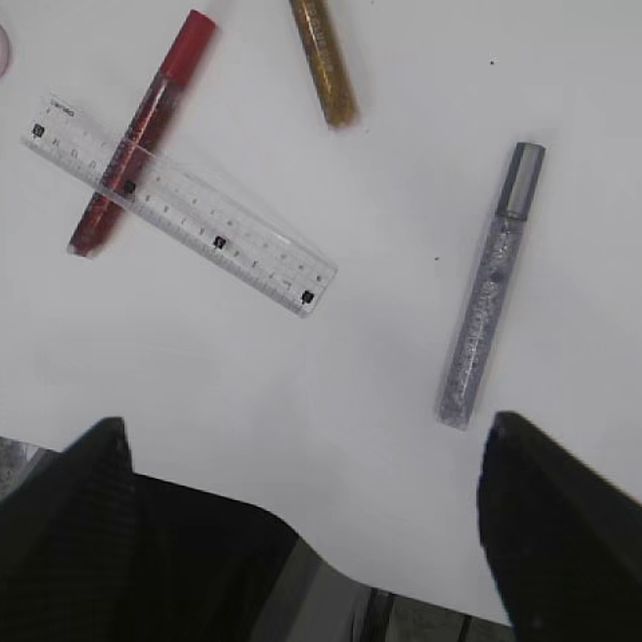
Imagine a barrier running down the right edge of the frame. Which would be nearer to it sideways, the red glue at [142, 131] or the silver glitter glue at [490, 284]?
The silver glitter glue.

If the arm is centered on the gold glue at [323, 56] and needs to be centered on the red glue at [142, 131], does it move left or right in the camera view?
Left.

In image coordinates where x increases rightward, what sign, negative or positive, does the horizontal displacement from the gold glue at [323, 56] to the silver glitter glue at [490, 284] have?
Positive.

